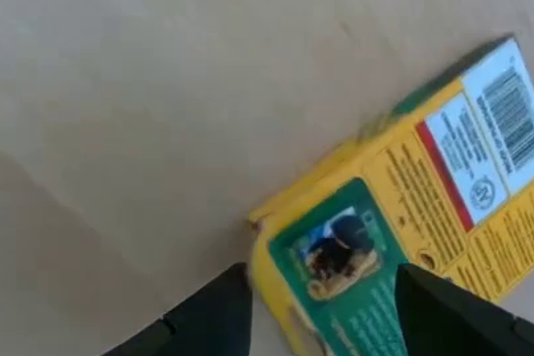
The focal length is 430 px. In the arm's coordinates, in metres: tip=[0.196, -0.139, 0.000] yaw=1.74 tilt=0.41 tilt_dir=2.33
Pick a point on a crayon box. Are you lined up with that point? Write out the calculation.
Crayon box: pixel (437, 225)
Spot straight below the gripper: (319, 274)
Offset right in the image ≈ 0.039 m
Offset up in the image ≈ 0.012 m
Image right, in the arm's axes = (cos(yaw), sin(yaw)) = (cos(1.74), sin(1.74)) = (-0.168, 0.986)
Image up, in the arm's axes = (-sin(yaw), cos(yaw)) = (-0.986, -0.168)
Move = offset right × image right + offset up × image up = 0.039 × (-0.168, 0.986) + 0.012 × (-0.986, -0.168) = (-0.018, 0.036) m
Target = tip + move = (0.196, -0.139) + (-0.018, 0.036) = (0.178, -0.103) m
Distance to move = √((-0.018)² + 0.036²) = 0.040 m
Lined up (within 0.02 m)? 0.040 ≥ 0.02, so no
